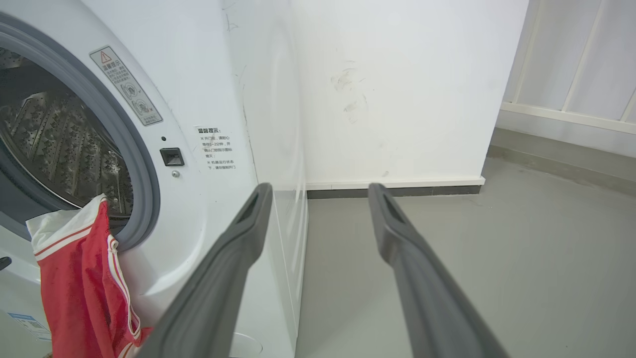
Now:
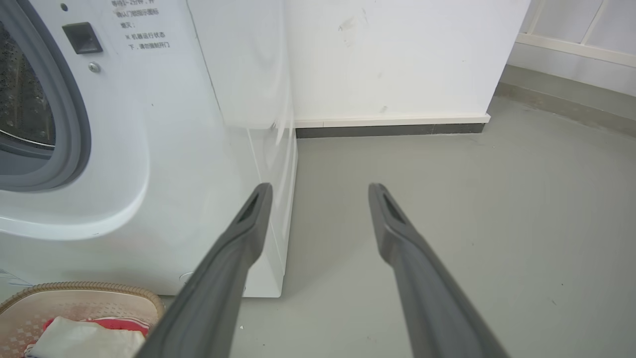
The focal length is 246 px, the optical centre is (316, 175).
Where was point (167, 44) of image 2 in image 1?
[233, 167]
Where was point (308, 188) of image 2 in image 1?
[319, 247]
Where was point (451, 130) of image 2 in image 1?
[450, 191]
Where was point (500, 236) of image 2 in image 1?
[503, 297]
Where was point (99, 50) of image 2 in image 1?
[182, 164]
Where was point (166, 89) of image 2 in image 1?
[227, 192]
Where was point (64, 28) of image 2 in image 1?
[161, 150]
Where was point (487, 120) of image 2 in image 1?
[482, 182]
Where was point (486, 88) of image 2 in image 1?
[477, 155]
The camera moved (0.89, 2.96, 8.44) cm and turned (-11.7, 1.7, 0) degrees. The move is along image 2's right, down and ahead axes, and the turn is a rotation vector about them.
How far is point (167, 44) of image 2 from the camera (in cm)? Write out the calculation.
In image 1: (233, 167)
Lens distortion: small
Corrected for the turn = (233, 167) rotated by (11.7, -1.7, 0) degrees = (222, 115)
Disparity in y = 115 − 44 = 71 px
Pixels from centre = 115 − 175 = -60 px
Depth = (focal length × move down − pixels from centre × move ahead) ÷ disparity = (246 × 2.96 − (-60) × 8.44) ÷ 71 = (728.16 − (-506.4)) ÷ 71 = 1234.56 ÷ 71 = 17.4 cm
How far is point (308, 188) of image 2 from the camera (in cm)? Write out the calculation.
In image 1: (319, 247)
Lens distortion: small
Corrected for the turn = (319, 247) rotated by (11.7, -1.7, 0) degrees = (312, 195)
Disparity in y = 195 − 188 = 7 px, too small to triangulate
Depth by eye ≈ 73.7 cm
